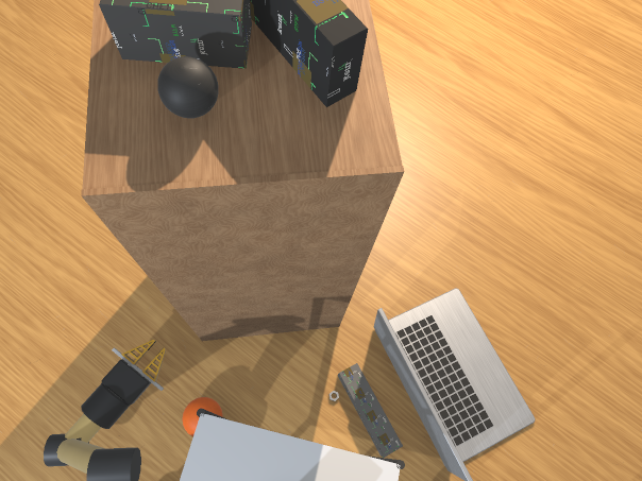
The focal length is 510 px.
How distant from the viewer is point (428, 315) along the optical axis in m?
1.16

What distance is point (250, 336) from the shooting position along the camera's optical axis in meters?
1.13

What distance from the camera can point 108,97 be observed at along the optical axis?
1.681 ft

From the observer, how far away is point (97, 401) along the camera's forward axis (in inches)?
37.34

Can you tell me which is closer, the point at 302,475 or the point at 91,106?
the point at 91,106

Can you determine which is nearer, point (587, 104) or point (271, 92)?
point (271, 92)

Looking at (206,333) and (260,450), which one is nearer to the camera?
(260,450)

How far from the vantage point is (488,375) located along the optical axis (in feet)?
3.65

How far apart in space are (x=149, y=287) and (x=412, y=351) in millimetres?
612

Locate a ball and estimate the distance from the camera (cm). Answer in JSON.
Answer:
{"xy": [187, 87], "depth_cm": 46.1}

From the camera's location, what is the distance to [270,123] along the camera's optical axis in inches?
20.14

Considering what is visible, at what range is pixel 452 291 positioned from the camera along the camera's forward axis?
3.874 ft

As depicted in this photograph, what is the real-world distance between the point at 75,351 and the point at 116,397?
205 millimetres

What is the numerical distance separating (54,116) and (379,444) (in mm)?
1126

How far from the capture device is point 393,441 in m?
1.02

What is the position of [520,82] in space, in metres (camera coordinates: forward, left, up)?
(1.441, -0.566, 0.450)

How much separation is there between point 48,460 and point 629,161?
152.2cm

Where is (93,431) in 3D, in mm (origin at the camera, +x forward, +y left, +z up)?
(952, 428, -359)

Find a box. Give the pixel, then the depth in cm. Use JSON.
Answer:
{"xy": [180, 23], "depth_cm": 48.1}
